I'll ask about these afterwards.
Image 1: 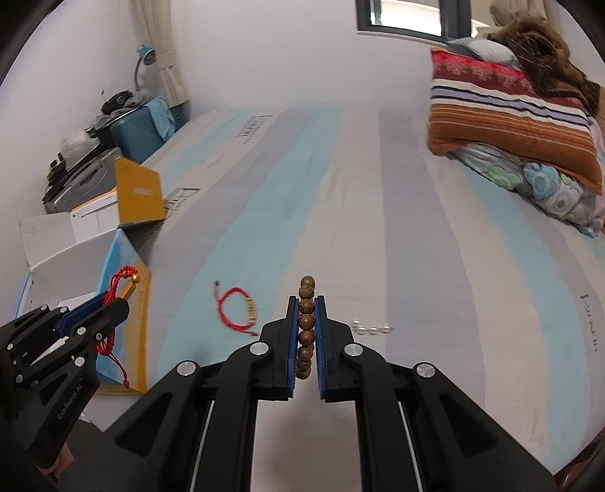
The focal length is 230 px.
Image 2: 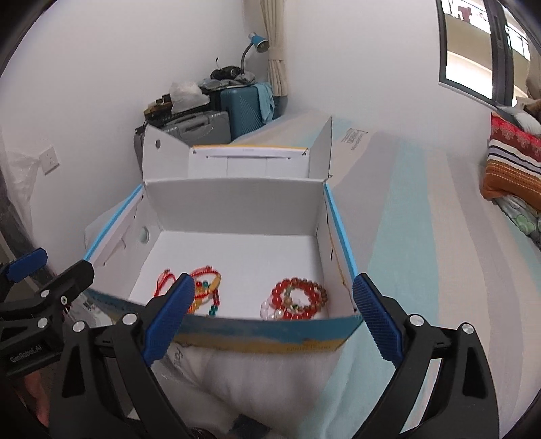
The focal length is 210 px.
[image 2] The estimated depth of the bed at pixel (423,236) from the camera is 398 mm.
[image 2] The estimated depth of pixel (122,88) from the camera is 617 mm.
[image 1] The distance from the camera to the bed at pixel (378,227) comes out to 427 mm.
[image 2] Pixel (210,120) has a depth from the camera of 872 mm.
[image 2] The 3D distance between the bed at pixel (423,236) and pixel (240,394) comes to 476 mm.
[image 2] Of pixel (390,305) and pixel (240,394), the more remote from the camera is pixel (240,394).
